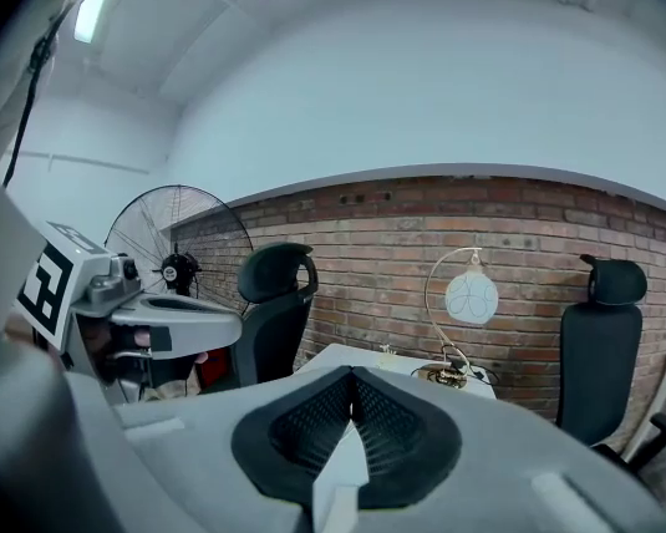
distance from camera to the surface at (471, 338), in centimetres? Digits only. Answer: 55.1
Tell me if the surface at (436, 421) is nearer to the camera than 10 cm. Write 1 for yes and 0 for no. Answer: 1
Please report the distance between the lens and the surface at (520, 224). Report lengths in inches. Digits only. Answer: 18.2
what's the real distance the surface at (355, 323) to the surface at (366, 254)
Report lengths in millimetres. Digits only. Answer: 298
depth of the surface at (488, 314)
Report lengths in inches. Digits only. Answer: 13.2
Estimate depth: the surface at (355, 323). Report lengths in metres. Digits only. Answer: 0.783
